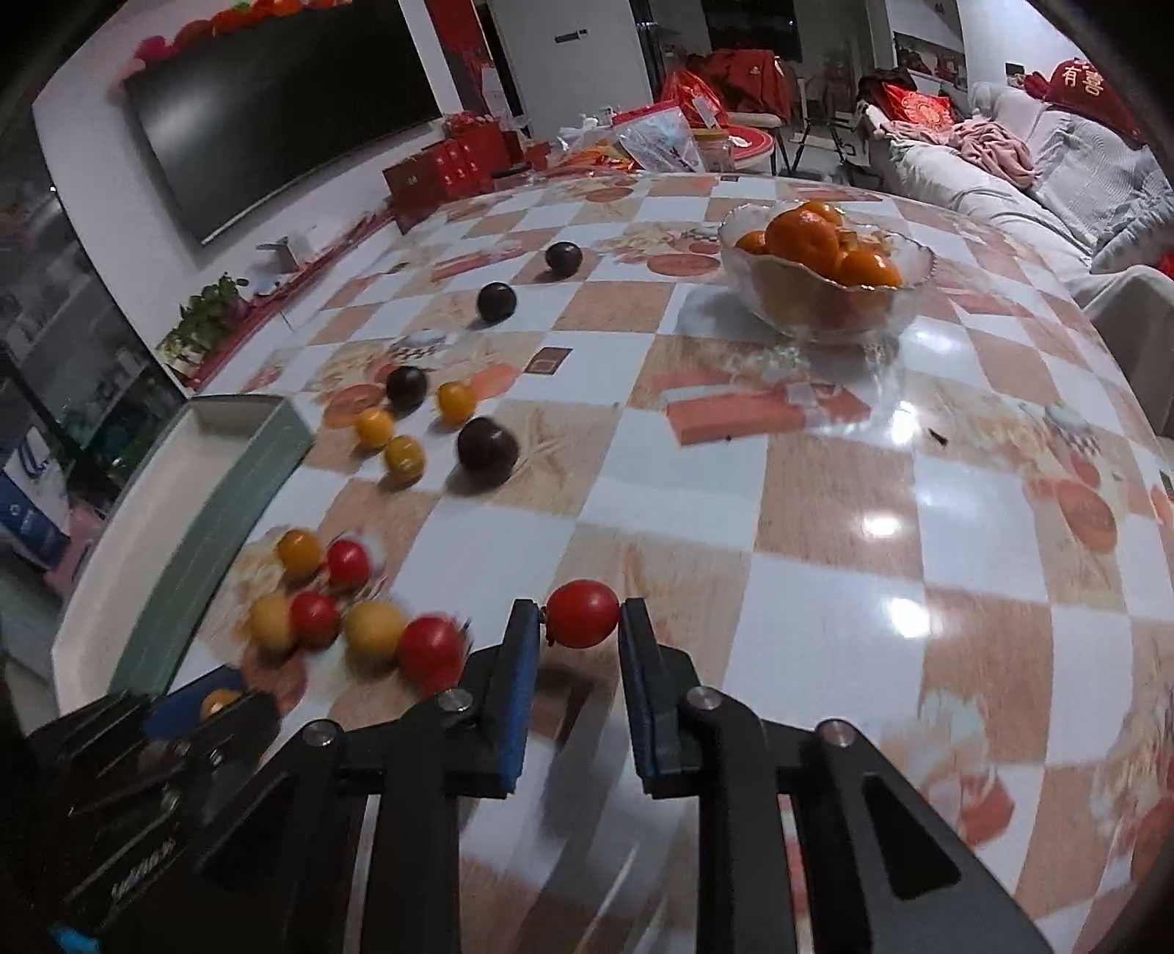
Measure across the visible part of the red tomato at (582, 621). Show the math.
Actual size ≈ 1.8 cm
Endpoints: (582, 580), (582, 648)
Apparent size = 648 - 580 = 68 px
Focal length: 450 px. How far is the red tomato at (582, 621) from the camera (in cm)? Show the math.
Depth = focal length * actual size / apparent size = 450 * 1.8 / 68 = 11.9 cm
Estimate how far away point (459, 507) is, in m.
0.19
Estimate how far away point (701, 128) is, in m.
0.70
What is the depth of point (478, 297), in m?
0.27
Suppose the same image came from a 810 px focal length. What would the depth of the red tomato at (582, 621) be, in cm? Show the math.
Depth = focal length * actual size / apparent size = 810 * 1.8 / 68 = 21.4 cm
